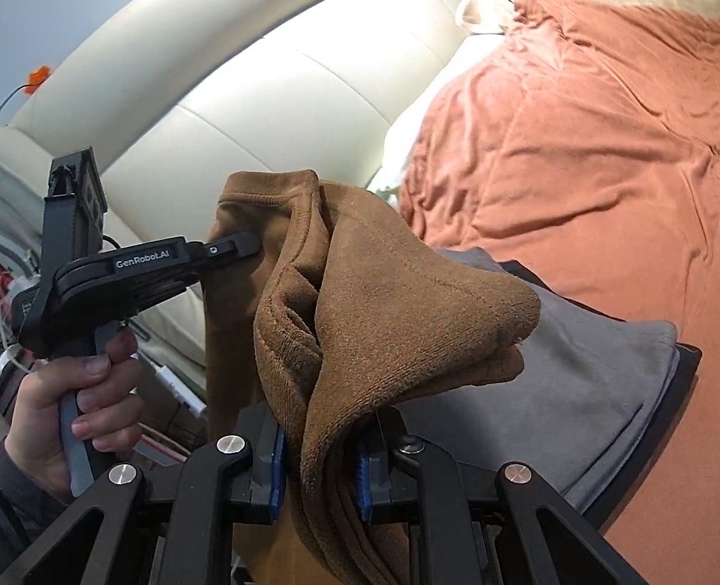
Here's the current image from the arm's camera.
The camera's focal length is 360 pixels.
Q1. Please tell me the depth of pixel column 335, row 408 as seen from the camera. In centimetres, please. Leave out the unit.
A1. 7.7

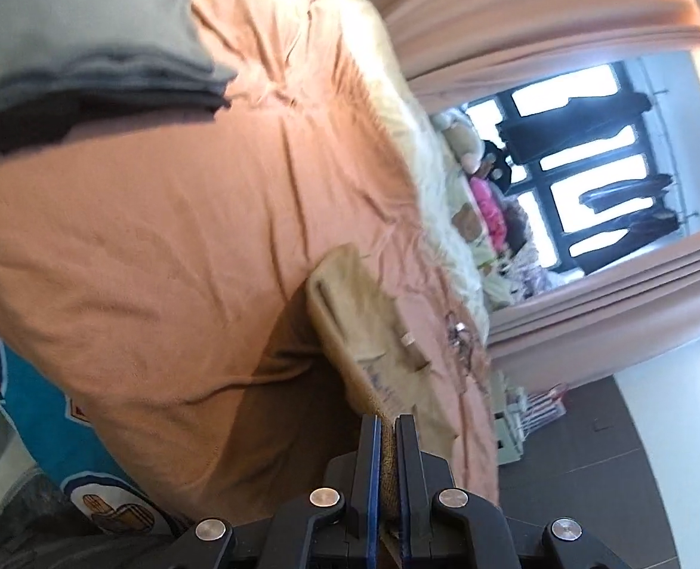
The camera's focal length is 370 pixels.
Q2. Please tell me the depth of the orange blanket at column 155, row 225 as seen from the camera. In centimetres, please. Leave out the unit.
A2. 30.2

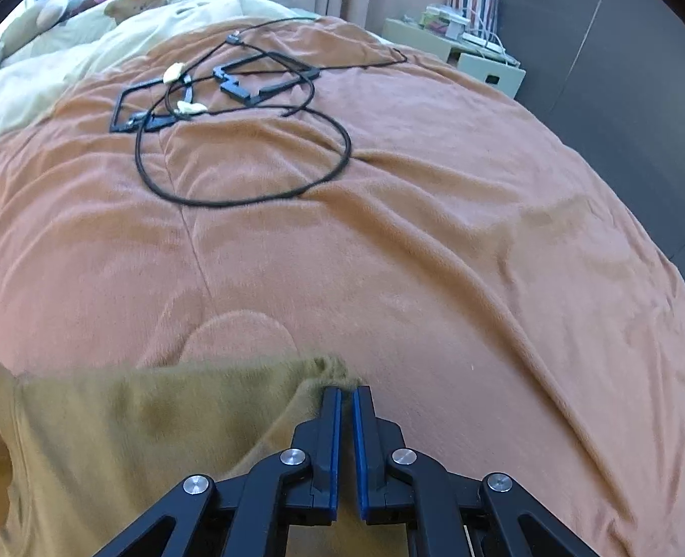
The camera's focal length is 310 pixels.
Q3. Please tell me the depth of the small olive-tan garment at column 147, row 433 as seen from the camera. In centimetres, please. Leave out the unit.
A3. 9.5

